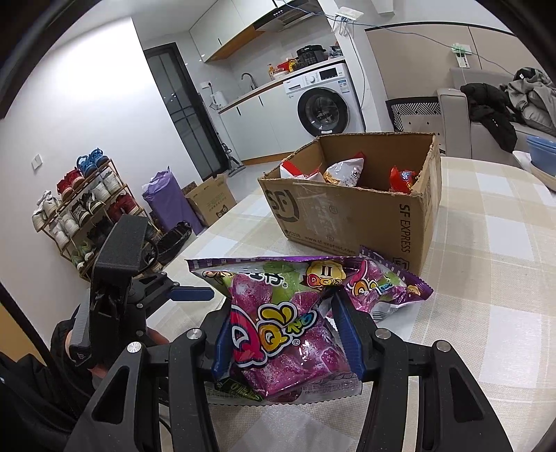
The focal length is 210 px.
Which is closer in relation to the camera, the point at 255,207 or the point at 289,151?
the point at 255,207

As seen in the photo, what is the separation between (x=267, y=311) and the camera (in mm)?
94

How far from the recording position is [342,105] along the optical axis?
74.07 inches

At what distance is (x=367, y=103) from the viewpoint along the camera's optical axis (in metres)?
1.81

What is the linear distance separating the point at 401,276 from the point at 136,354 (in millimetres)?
198

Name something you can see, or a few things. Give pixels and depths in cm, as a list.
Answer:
- purple candy bag (281, 327): 9.2 cm
- box (351, 208): 20.1 cm

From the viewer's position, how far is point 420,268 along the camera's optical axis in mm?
192

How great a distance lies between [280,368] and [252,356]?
1.3 cm

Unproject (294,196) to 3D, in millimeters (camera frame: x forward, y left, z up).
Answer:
(253, -7, 53)

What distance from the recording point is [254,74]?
8.265ft

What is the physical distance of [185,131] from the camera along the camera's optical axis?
2481 millimetres

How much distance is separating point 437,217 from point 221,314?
1.031 feet

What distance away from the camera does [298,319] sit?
96 mm

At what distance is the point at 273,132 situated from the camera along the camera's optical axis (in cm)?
263.8

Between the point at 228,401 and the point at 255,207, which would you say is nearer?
the point at 228,401

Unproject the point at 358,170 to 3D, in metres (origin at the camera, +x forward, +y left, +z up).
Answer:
(0.327, -0.116, 0.117)

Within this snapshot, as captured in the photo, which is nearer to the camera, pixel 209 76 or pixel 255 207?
pixel 255 207

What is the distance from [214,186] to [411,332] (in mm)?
1835
